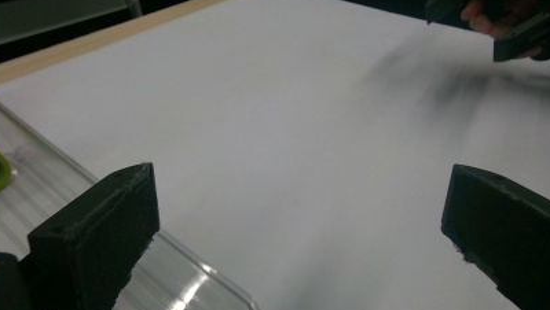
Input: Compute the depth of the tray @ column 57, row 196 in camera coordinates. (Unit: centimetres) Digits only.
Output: 21.4
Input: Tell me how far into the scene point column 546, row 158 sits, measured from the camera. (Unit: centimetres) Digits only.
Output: 27.6
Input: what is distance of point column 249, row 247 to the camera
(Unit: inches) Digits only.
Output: 7.7
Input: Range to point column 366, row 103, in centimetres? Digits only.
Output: 32.2
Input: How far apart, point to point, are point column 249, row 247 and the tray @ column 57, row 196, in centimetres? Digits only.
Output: 14.6
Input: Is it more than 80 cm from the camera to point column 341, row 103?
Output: No.
